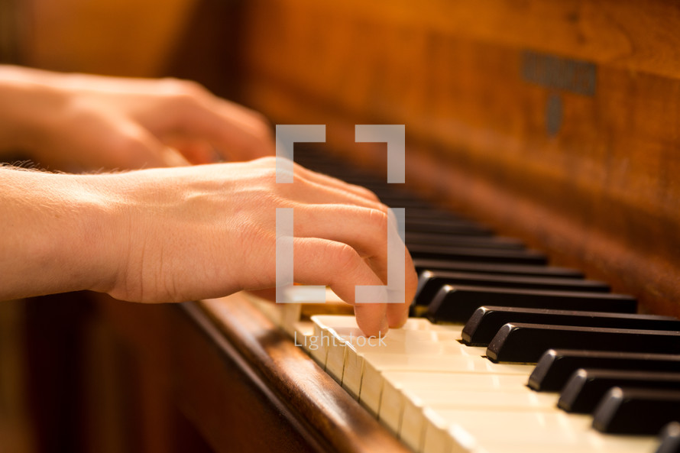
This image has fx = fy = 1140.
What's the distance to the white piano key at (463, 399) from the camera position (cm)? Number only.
40.1
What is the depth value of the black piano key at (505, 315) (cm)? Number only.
46.0
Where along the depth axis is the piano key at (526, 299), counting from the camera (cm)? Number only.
49.3
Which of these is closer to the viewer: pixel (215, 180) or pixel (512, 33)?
pixel (215, 180)
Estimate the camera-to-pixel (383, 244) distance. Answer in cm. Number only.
47.1
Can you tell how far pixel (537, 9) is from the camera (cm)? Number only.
60.4
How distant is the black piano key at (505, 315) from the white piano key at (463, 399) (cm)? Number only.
6.9
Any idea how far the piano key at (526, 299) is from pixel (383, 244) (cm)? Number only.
7.1
